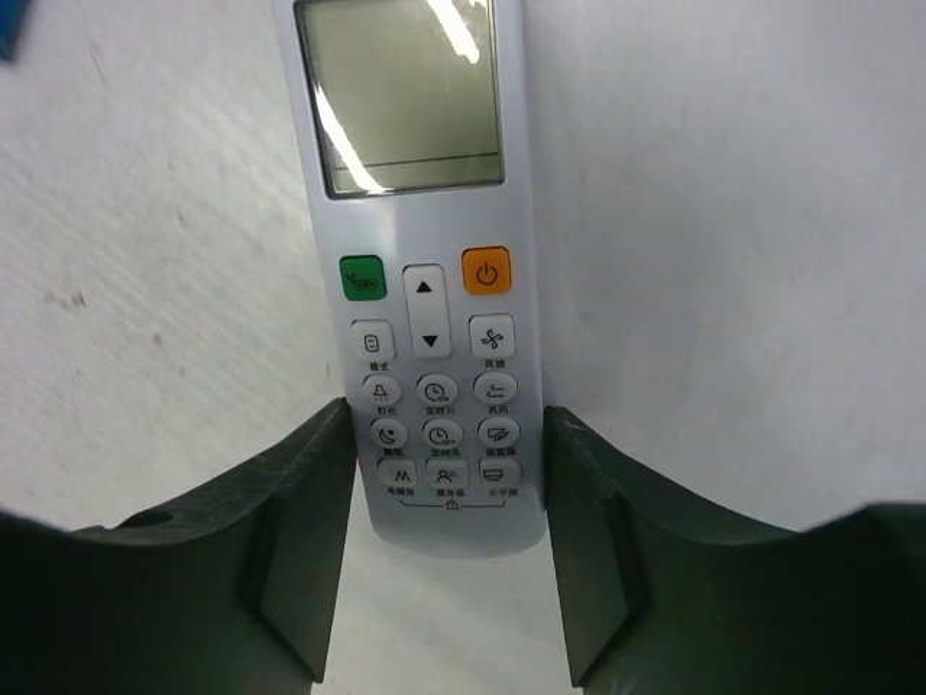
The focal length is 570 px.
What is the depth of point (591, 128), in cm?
12.5
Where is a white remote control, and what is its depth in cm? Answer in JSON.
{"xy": [410, 104], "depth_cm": 11.1}
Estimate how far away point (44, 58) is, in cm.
13.1
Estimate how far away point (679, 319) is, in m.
0.140
